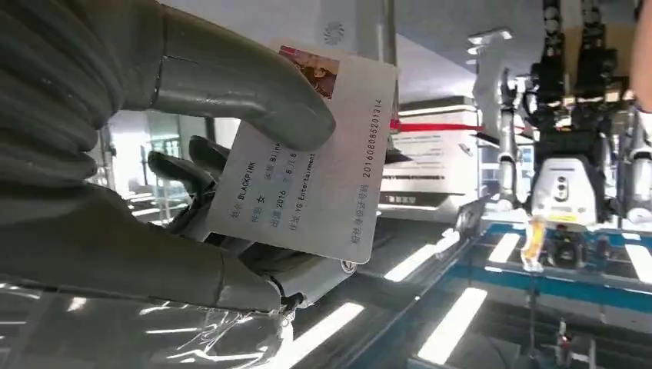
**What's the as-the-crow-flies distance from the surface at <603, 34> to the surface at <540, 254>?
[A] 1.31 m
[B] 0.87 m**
[A]

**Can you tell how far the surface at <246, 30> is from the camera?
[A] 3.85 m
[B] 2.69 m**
[B]

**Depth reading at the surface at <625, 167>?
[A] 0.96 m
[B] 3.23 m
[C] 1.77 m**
[C]

